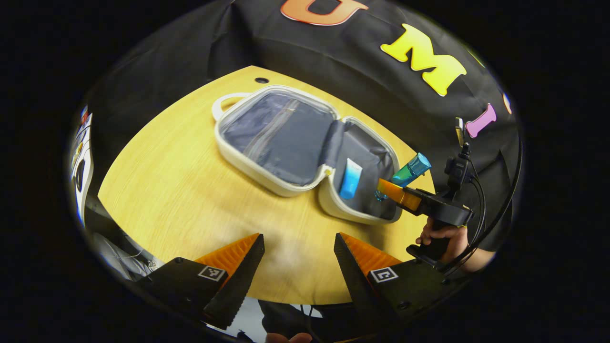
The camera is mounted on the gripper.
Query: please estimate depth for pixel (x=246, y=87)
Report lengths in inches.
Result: 14.4 in
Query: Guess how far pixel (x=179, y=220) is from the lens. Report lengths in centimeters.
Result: 17.2 cm
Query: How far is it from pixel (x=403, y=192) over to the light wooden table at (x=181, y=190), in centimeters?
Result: 37.5 cm
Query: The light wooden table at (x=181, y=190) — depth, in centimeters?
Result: 19.4 cm
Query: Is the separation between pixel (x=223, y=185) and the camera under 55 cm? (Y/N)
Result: Y
